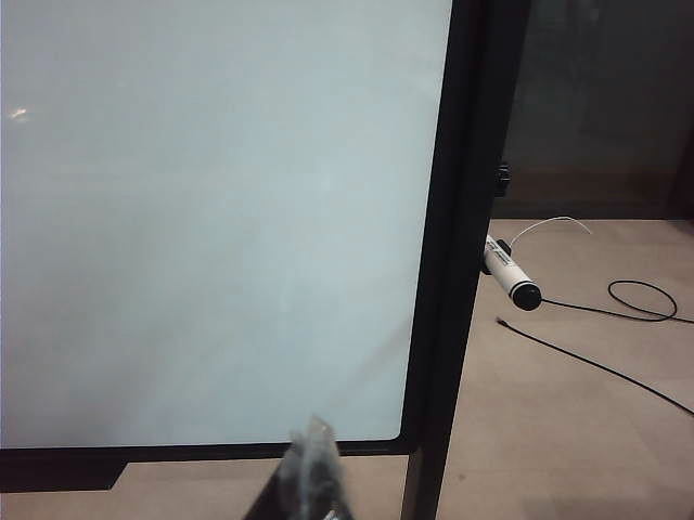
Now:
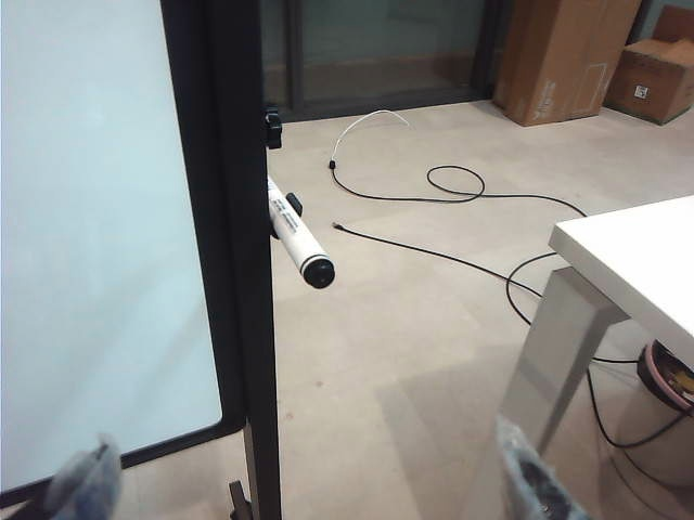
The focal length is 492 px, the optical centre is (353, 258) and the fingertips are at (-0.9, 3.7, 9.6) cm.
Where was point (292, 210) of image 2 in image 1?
[503, 250]
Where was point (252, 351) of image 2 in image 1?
[440, 374]
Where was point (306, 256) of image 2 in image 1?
[516, 281]
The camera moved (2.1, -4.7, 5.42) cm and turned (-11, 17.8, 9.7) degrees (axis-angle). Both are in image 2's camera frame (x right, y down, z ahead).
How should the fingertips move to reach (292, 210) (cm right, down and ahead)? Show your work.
Same point in image 1: (503, 250)
Lens distortion: small
Without the rotation = (503, 250) rotated by (11, -17.8, -9.7) degrees = (336, 144)
Parallax in y = 144 − 210 = -66 px
Pixels from centre = 144 − 258 = -114 px
Depth = (focal length × move down − pixels from centre × move ahead) / parallax = (492 × (-4.7) − (-114) × 5.42) / (-66) = (-2312.4 − (-617.88)) / (-66) = -1694.52 / (-66) = 25.7 cm
Right of the camera = (x − centre x) × depth / focal length = (292 − 353) × 25.7 / 492 = -3.2 cm
Down from the camera = (y − centre y) × depth / focal length = (210 − 258) × 25.7 / 492 = -2.5 cm
From the fingertips = (right, down, depth) − fingertips = (-3.2, -2.5, 25.7) − (-0.9, 3.7, 9.6) = (-2.3, -6.2, 16.1) cm
If I closed now, would that point be between the fingertips? no
